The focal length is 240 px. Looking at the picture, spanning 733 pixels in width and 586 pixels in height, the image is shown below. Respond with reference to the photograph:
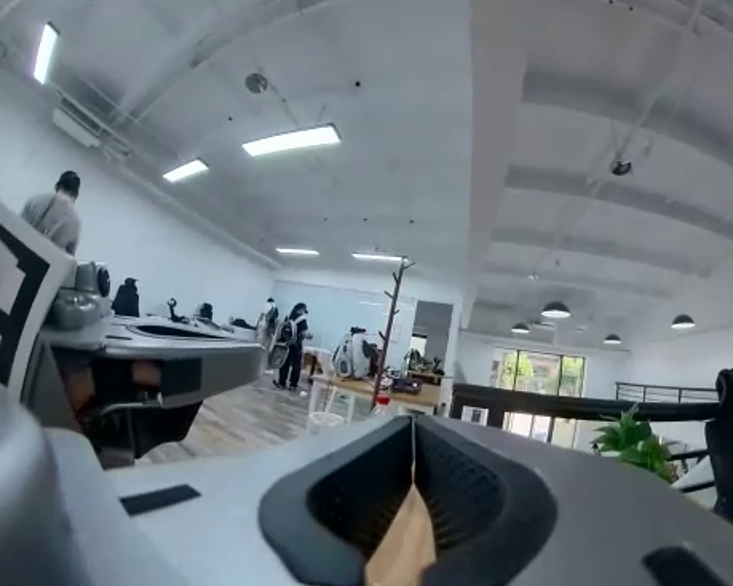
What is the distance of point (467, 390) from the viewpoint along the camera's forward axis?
0.76 m

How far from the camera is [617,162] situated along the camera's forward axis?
124.9 cm

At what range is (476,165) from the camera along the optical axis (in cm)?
113.3

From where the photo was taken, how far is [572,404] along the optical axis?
60.5 cm

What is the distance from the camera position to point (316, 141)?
207.5cm

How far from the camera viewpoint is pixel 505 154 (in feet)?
3.26

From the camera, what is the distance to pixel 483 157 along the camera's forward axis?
1.07 metres

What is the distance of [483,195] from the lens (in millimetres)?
1353
